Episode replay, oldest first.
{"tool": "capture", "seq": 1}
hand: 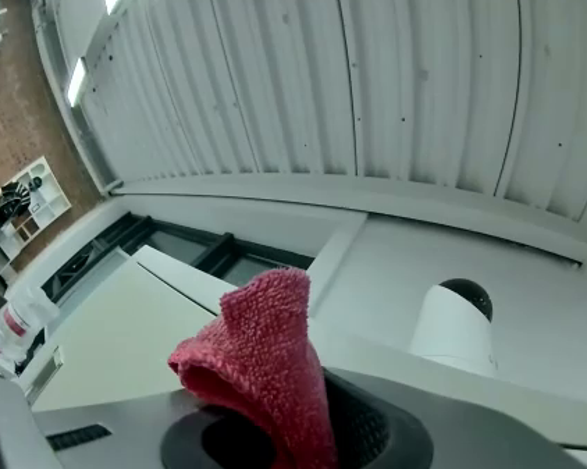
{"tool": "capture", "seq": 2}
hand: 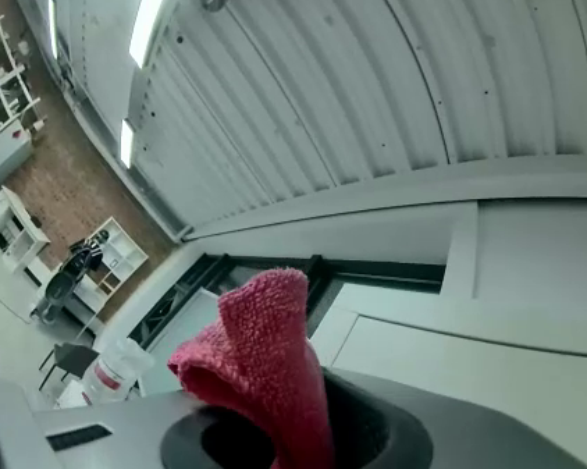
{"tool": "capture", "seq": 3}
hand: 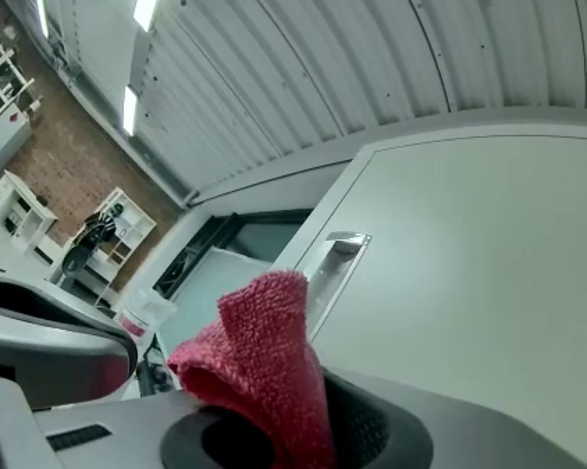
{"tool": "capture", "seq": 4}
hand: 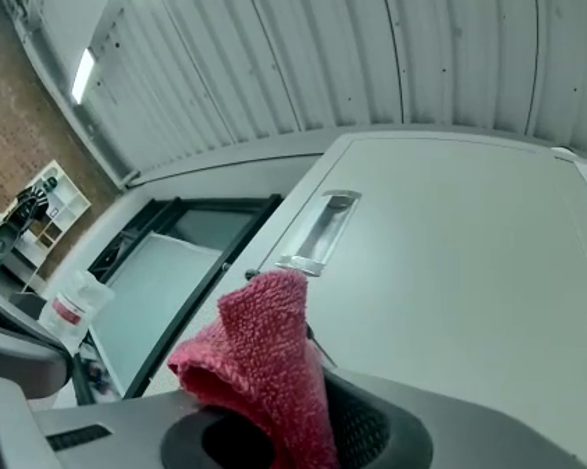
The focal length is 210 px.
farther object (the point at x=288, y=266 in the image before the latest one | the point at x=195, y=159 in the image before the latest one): point at x=195, y=159 in the image before the latest one
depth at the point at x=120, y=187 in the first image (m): 3.4
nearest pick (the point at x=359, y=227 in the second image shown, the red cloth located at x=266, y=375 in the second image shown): red cloth located at x=266, y=375 in the second image shown
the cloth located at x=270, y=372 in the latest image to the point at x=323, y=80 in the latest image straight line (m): 1.5
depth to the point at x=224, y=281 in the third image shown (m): 2.0
